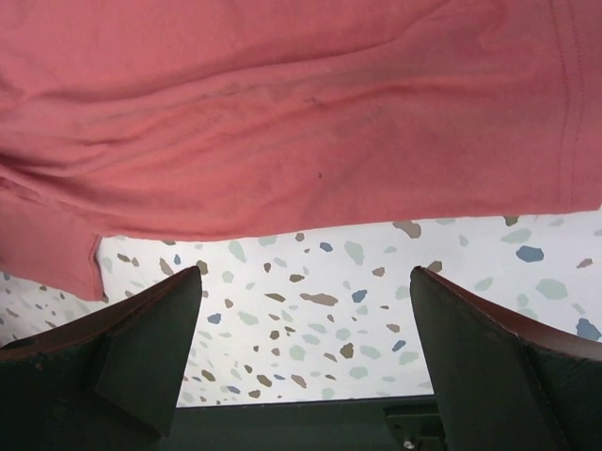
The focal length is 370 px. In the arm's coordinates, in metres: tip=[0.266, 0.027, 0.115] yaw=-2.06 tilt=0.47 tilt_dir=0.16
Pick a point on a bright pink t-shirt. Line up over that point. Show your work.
Bright pink t-shirt: at (184, 119)
Where the gripper would land: (355, 180)
Offset right in the image ≈ -0.120 m
Offset up in the image ≈ 0.031 m
Image right, in the arm's axes = (cos(yaw), sin(yaw)) = (cos(-2.06), sin(-2.06)) = (-0.470, -0.883)
Image up, in the arm's axes = (-sin(yaw), cos(yaw)) = (0.883, -0.470)
Move = offset right * image right + offset up * image up = -0.120 * (-0.470, -0.883) + 0.031 * (0.883, -0.470) = (0.084, 0.091) m
Goal = tip + move = (0.266, 0.027) + (0.084, 0.091) = (0.350, 0.118) m
Distance to move = sqrt(0.084^2 + 0.091^2) = 0.124 m
Lined up before the move (within 0.02 m)? 0.124 >= 0.02, so no
